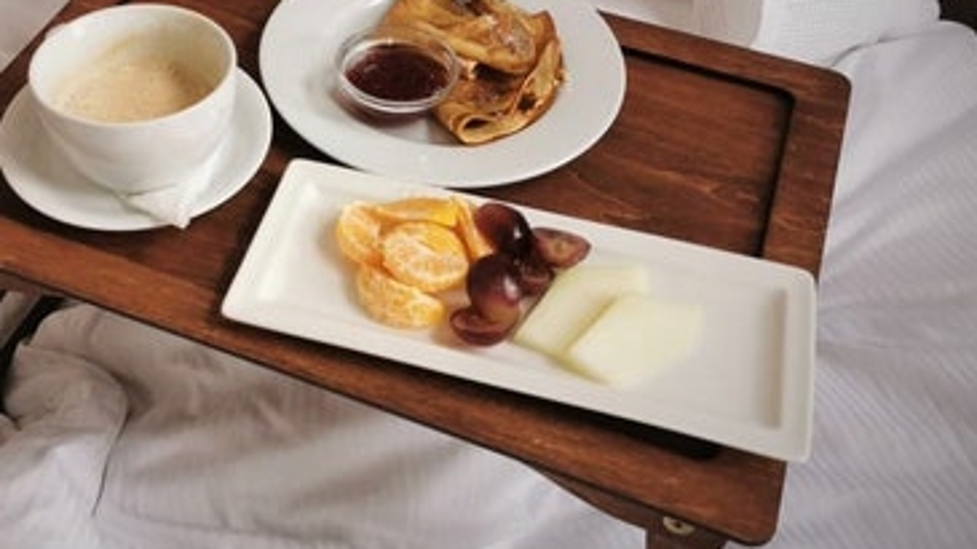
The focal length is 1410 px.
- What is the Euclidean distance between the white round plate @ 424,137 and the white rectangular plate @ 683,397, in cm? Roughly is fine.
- 23 centimetres
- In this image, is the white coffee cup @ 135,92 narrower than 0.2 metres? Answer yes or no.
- yes
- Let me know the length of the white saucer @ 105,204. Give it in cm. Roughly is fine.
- 14 centimetres
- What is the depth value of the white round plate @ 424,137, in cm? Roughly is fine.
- 82 centimetres
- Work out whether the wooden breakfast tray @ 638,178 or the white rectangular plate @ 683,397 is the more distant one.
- the wooden breakfast tray
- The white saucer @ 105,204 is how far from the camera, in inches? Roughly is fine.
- 30 inches
